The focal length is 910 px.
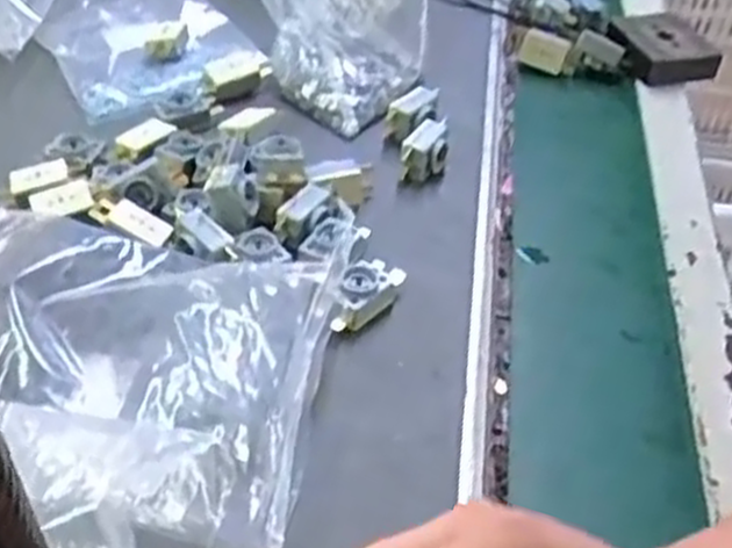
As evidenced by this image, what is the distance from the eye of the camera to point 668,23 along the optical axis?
81.7cm

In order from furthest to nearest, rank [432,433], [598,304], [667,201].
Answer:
1. [667,201]
2. [598,304]
3. [432,433]

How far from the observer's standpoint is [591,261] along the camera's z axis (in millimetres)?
618

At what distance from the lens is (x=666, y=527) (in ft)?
1.588

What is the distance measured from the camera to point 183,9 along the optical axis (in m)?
0.757

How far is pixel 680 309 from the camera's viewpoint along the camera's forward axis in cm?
59.8

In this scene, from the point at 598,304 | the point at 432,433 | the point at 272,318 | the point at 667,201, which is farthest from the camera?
the point at 667,201

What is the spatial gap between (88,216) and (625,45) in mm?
488

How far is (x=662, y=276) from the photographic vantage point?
616 mm

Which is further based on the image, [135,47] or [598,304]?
[135,47]

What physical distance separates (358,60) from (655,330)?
28.5cm

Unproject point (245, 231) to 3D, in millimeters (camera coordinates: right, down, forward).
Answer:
(-73, -26, 546)

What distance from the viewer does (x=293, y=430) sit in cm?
44.1

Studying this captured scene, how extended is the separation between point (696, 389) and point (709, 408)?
0.013 meters

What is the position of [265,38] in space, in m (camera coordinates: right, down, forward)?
(-0.079, -0.184, 0.713)

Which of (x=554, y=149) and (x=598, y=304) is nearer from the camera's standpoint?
(x=598, y=304)

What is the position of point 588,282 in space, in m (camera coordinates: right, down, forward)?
(0.141, 0.006, 0.601)

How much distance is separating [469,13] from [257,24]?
0.195 m

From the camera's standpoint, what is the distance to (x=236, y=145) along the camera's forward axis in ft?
1.960

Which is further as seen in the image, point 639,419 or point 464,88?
point 464,88

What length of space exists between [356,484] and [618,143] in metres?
0.424

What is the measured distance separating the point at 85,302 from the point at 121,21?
0.347m

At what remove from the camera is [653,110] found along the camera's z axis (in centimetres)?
78.7
